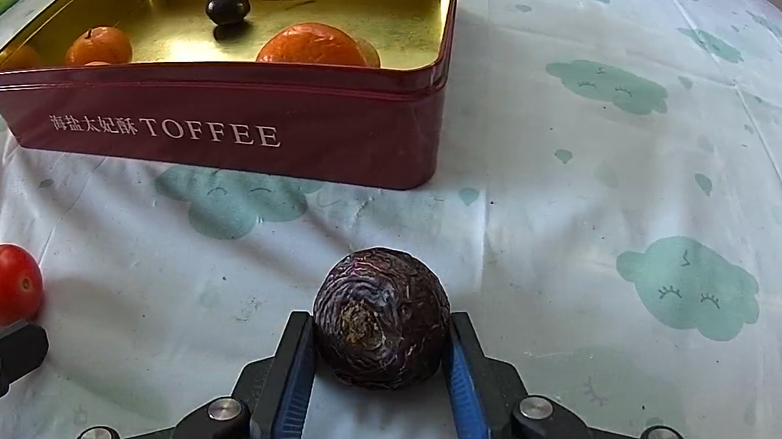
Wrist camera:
With x increasing toward the image's left edge, which of the tomato located at (8, 283) or the wrinkled dark purple passion fruit located at (381, 314) has the larger x?
The tomato
From the camera's view, to catch the wrinkled dark purple passion fruit located at (381, 314) before it topples sideways into the tomato located at (8, 283), put the support on its left or right side?
Left
